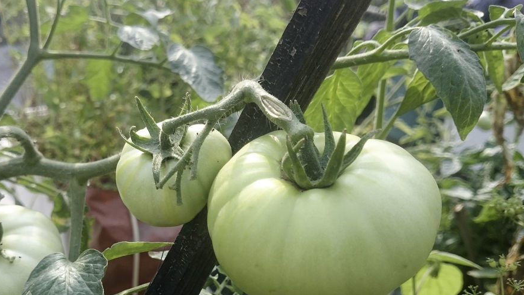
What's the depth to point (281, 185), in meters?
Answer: 0.296 meters.
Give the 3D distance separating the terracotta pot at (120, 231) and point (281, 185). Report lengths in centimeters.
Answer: 44.4 centimeters.
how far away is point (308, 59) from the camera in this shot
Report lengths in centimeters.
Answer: 33.4 centimeters.
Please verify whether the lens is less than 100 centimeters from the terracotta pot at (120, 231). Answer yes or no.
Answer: Yes.
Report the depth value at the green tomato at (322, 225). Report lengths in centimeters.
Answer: 28.5 centimeters.
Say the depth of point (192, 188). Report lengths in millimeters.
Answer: 326 millimeters.
